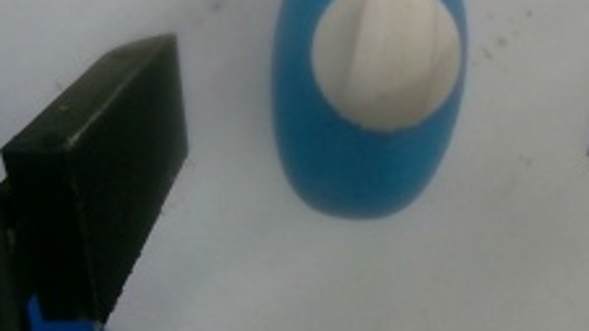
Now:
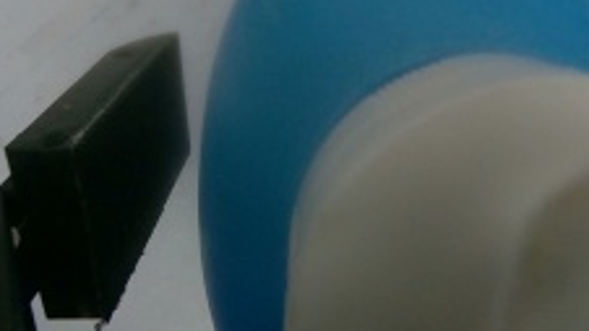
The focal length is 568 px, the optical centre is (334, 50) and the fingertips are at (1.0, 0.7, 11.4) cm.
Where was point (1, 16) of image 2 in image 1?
[105, 27]
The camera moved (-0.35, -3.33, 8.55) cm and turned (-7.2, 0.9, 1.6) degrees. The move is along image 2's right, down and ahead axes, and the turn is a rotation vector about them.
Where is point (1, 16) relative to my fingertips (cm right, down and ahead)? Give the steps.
In image 1: (105, 27)
Lens distortion: small
Corrected for the turn = (105, 27) rotated by (7.2, -0.9, -1.6) degrees = (90, -39)
Disparity in x = 90 - 1 = 89 px
Pixels from centre = 90 - 334 = -244 px
Depth = (focal length * move right - pixels from centre * move ahead) / disparity = (568 * (-0.35) - (-244) * 8.55) / 89 = (-198.8 - (-2086.2)) / 89 = 1887.4 / 89 = 21.2 cm
Right of the camera = (x - centre x) * depth / focal length = (1 - 334) * 21.2 / 568 = -12.4 cm
Down from the camera = (y - centre y) * depth / focal length = (16 - 50) * 21.2 / 568 = -1.3 cm
Offset = (right, down, depth) - fingertips = (-12.4, -1.3, 21.2) - (1.0, 0.7, 11.4) = (-13.4, -2.0, 9.8) cm
Would the fingertips close on that exact spot? no
